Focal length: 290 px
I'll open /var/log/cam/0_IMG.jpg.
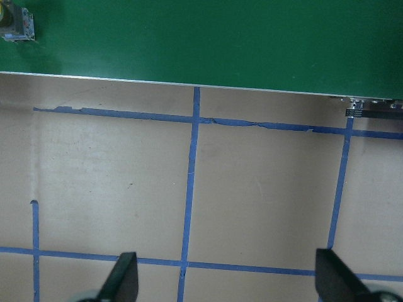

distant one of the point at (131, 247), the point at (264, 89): The point at (131, 247).
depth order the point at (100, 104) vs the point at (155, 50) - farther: The point at (100, 104).
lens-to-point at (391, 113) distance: 39.5 cm.
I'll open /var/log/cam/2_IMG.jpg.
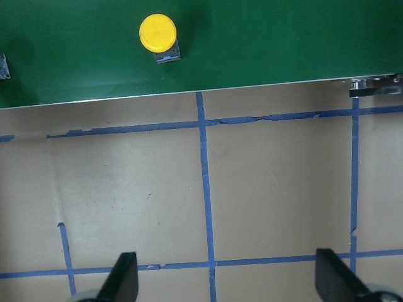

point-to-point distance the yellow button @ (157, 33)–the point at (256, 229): 33.5 cm.
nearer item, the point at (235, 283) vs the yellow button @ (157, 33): The yellow button @ (157, 33).
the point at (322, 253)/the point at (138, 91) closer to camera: The point at (322, 253).
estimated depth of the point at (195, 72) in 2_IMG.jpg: 37.8 cm.
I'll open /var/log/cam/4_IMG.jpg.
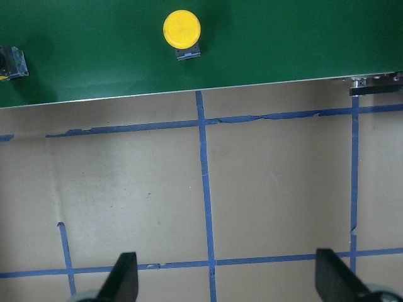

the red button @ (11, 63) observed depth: 36.8 cm.
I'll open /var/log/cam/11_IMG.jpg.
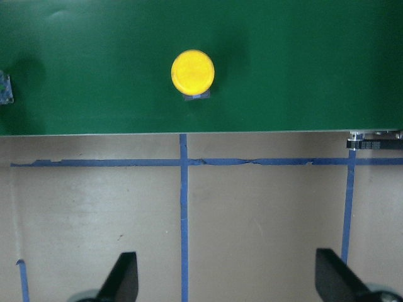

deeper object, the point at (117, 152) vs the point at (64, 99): The point at (117, 152).
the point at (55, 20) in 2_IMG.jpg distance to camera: 37.5 cm.
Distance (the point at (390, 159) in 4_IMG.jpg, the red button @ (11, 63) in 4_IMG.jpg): 56.1 cm.
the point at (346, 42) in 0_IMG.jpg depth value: 36.7 cm.
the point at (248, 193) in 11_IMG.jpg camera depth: 42.4 cm.
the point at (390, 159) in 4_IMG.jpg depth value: 46.3 cm.
